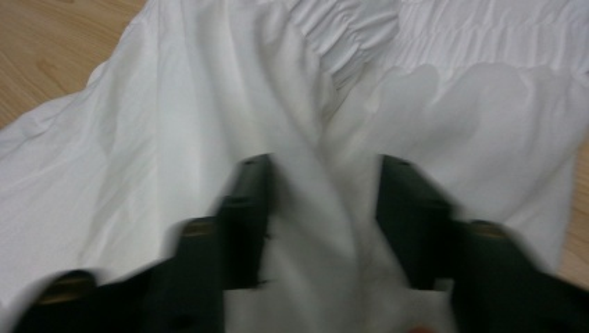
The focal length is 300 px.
The spot at <582, 164> is at a depth of 11.8 centimetres.
The estimated distance from the spot at <574, 200> to the spot at <71, 28> is 30.9 centimetres.
Looking at the spot at <575, 156> and the spot at <71, 28>, the one further back is the spot at <71, 28>.
The spot at <559, 207> sits 11.2 centimetres from the camera.
In this image, the depth of the spot at <574, 200> is roughly 11.3 centimetres.
